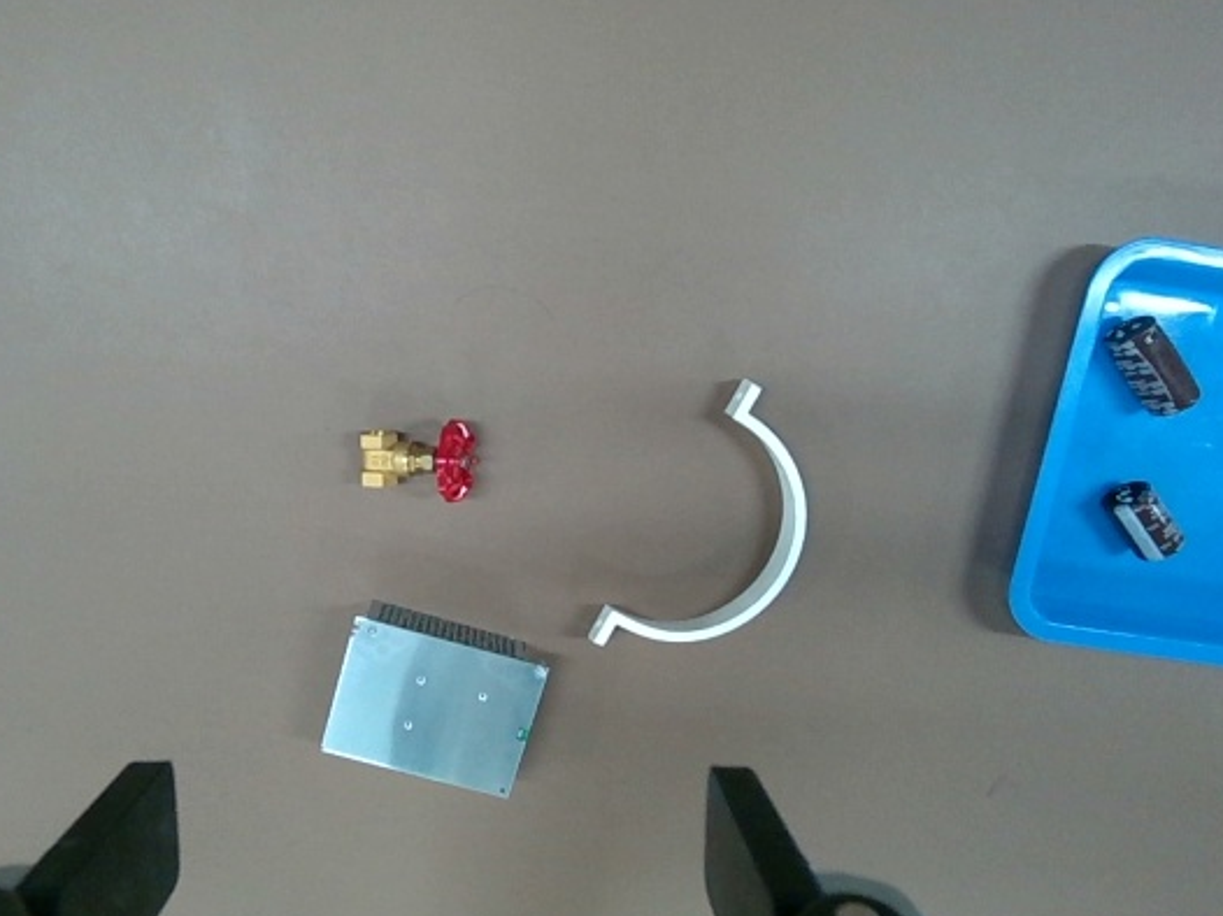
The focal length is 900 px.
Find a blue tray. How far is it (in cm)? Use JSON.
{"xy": [1142, 454], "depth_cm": 60.2}
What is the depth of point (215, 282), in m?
0.576
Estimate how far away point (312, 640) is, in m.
0.621
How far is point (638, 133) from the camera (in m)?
0.563
